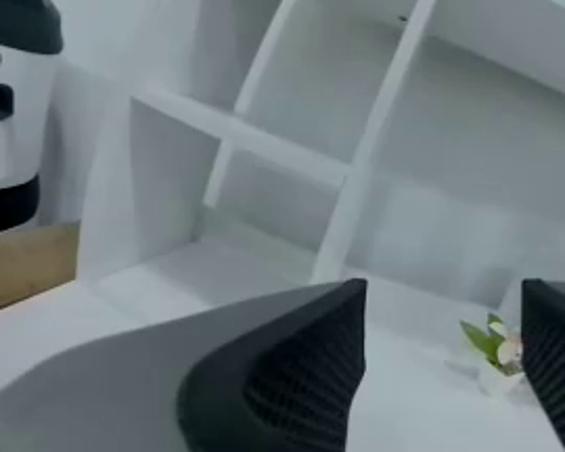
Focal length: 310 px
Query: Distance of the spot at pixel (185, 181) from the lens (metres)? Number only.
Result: 0.518
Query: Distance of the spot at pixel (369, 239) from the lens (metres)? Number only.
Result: 0.579
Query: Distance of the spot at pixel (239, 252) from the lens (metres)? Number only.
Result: 0.599
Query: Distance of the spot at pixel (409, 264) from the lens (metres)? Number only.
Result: 0.562
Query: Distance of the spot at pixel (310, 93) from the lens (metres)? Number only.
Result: 0.566
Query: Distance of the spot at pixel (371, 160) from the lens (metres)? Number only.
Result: 0.275
